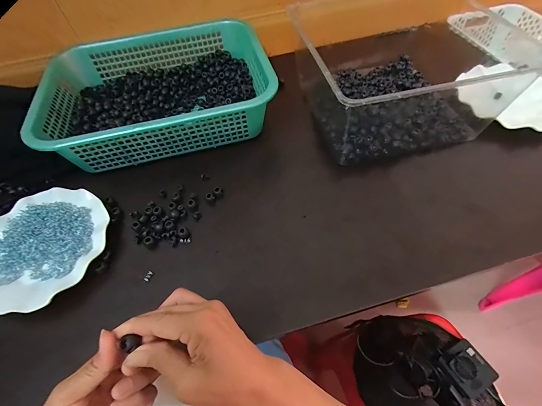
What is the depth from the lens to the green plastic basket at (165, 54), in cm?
53.3
